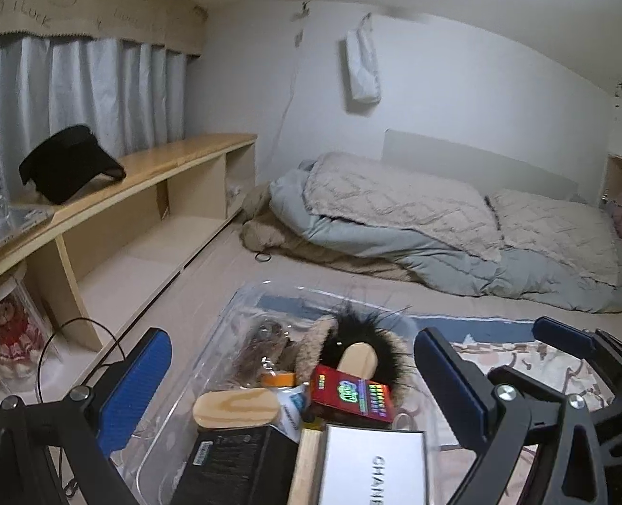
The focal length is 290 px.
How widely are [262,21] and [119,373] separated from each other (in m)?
1.37

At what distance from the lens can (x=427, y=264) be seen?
0.84 metres

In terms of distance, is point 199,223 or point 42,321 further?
point 199,223

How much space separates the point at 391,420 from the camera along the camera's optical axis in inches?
9.74

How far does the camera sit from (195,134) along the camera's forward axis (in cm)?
122.2

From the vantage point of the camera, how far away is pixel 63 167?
330 millimetres

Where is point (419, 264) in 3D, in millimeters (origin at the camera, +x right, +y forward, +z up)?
(330, 842, -38)

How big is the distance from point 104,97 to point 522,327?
1.37 m

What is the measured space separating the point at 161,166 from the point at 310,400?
0.57 m

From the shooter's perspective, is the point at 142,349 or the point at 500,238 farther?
the point at 500,238

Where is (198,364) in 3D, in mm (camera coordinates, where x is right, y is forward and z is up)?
(-206, 487, -211)

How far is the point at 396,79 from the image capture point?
1.02m

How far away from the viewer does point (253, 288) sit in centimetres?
72.2

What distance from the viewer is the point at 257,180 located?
1.30m

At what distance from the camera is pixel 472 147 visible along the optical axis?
43.19 inches

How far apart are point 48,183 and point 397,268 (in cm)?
89.9

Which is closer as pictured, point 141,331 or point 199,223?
point 141,331

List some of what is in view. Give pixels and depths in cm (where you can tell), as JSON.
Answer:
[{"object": "clear plastic bin", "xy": [217, 348]}, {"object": "round wooden block", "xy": [236, 408], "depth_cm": 25.0}, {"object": "black box", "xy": [236, 468], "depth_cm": 17.9}]
